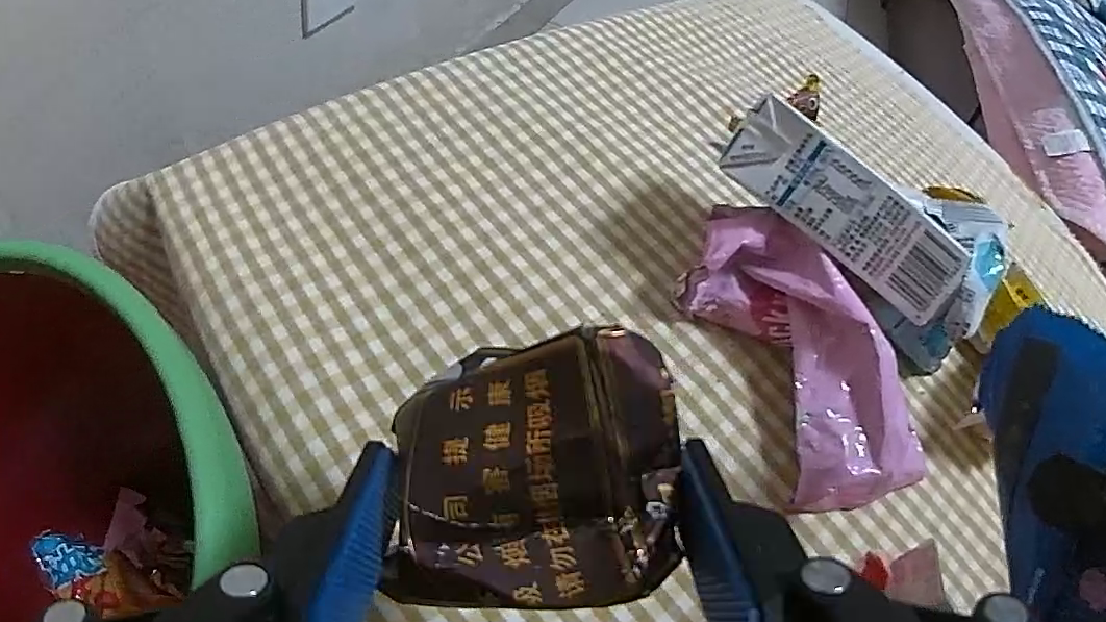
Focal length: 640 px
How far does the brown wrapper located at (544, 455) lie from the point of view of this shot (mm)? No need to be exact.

101 millimetres

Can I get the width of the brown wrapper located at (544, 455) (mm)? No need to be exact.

48 millimetres

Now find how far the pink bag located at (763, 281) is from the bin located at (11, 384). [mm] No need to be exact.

357 millimetres

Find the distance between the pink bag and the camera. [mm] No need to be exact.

251 millimetres

